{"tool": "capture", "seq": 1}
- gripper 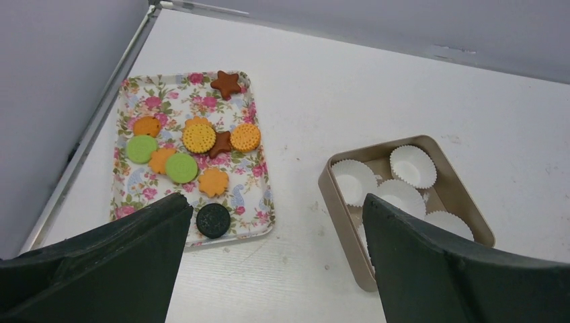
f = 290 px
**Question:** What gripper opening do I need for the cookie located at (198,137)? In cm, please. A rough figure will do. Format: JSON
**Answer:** {"value_cm": 5}

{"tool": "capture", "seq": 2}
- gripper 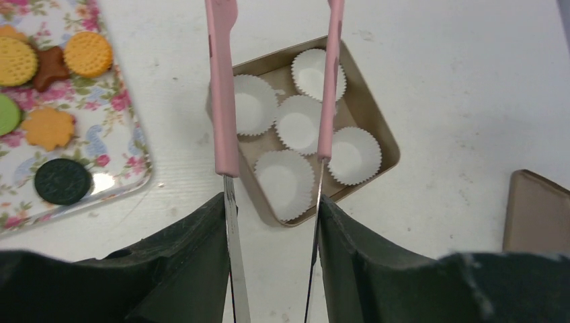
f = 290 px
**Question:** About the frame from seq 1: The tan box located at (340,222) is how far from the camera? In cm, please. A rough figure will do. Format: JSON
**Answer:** {"value_cm": 40}

